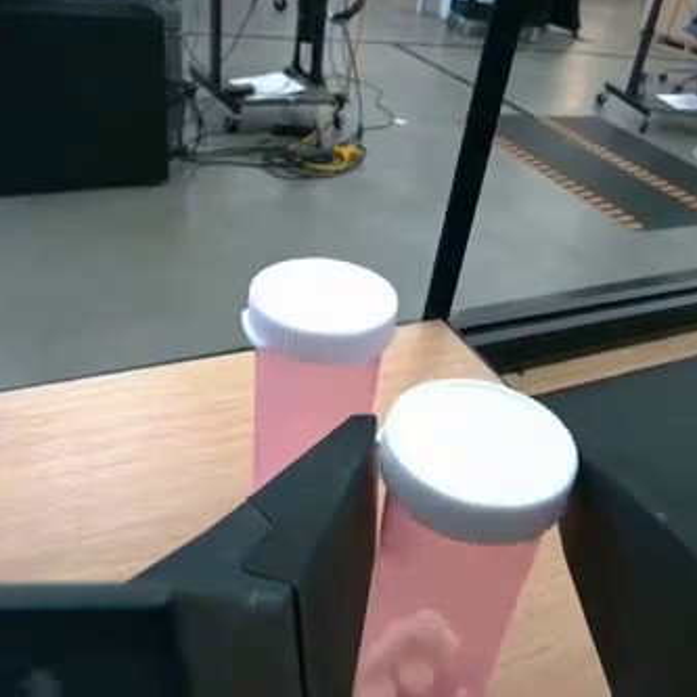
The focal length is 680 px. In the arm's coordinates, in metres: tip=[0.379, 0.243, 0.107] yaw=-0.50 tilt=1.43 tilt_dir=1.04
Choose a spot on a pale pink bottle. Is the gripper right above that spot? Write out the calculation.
Pale pink bottle: at (453, 476)
Going straight down, the gripper lands at: (468, 444)
Offset right in the picture ≈ -0.006 m
Offset up in the picture ≈ -0.022 m
Picture right, in the arm's axes = (cos(yaw), sin(yaw)) = (cos(-0.50), sin(-0.50)) = (0.878, -0.479)
Picture up, in the arm's axes = (-sin(yaw), cos(yaw)) = (0.479, 0.878)
Move = offset right * picture right + offset up * picture up = -0.006 * (0.878, -0.479) + (-0.022) * (0.479, 0.878) = (-0.016, -0.016) m
Goal = tip + move = (0.379, 0.243) + (-0.016, -0.016) = (0.363, 0.227) m
Distance to move = sqrt((-0.016)^2 + (-0.016)^2) = 0.023 m
Lined up (within 0.02 m)? 0.023 >= 0.02, so no
